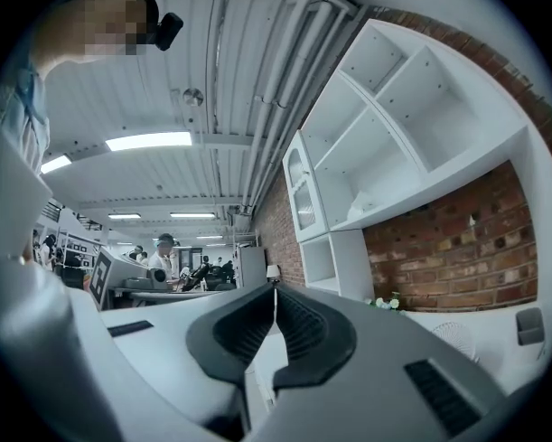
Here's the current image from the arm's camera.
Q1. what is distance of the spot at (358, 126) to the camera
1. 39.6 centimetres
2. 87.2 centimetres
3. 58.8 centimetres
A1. 1

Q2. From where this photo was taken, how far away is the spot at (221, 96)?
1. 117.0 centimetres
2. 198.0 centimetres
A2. 1

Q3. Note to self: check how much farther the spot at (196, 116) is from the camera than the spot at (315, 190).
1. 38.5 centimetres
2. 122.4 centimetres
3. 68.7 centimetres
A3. 3

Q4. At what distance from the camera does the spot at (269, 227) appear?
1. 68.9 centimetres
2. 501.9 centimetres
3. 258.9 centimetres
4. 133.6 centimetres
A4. 3

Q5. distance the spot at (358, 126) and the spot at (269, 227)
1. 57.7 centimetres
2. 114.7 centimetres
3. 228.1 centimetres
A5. 3

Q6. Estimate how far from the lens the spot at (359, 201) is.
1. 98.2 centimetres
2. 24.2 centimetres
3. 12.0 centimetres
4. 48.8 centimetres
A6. 4

